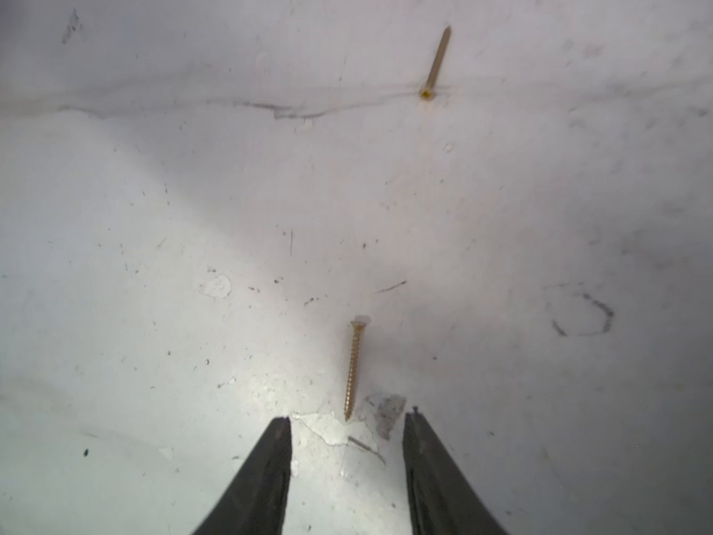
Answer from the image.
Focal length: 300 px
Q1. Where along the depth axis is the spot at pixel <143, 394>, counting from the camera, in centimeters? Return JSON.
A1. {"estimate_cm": 15.6}

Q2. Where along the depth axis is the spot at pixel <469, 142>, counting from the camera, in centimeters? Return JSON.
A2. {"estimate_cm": 14.1}

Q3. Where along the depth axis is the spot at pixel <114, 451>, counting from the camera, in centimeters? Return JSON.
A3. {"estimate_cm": 15.4}

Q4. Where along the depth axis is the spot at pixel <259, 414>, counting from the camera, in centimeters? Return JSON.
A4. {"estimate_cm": 14.2}

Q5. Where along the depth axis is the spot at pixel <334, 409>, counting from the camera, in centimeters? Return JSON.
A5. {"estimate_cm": 13.6}

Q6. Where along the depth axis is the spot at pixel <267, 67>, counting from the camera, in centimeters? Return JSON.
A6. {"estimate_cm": 17.2}

